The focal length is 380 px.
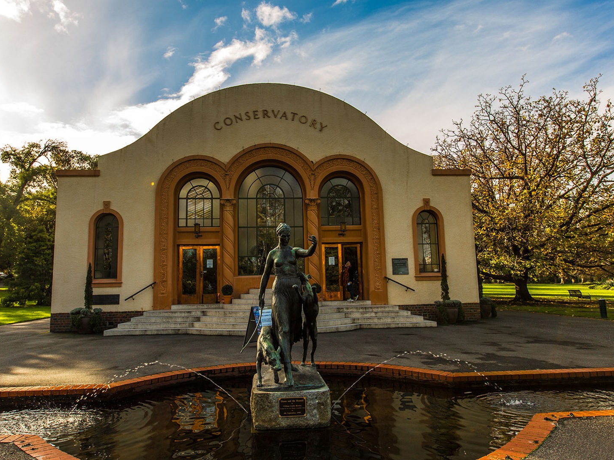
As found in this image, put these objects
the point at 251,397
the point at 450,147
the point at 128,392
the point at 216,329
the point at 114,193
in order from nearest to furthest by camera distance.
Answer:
the point at 251,397, the point at 128,392, the point at 216,329, the point at 114,193, the point at 450,147

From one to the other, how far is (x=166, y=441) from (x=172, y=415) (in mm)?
823

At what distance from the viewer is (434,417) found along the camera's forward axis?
4803mm

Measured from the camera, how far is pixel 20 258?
25.2m

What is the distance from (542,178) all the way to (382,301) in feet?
42.9

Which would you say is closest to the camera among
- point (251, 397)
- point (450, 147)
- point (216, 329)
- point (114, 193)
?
point (251, 397)

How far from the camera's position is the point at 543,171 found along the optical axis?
2163 cm

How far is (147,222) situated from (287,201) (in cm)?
537

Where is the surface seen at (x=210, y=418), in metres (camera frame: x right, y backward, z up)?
(-1.23, -4.77, -2.38)

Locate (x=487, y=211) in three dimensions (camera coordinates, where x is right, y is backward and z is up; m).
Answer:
(10.13, -22.03, 1.08)

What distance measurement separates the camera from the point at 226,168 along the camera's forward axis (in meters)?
14.6

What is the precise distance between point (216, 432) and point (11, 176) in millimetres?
40893

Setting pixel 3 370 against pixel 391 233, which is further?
pixel 391 233

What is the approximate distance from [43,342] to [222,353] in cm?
583

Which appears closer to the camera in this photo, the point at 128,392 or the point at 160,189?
the point at 128,392

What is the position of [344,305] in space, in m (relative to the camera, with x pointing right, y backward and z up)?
(1.30, -13.65, -2.69)

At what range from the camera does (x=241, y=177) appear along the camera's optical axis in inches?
589

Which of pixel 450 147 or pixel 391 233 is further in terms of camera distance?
pixel 450 147

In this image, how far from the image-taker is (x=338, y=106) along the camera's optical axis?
50.4 feet

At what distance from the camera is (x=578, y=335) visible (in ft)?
34.8

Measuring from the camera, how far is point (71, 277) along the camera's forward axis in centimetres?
1303

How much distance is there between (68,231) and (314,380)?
40.5 ft

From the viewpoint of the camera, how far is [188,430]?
171 inches
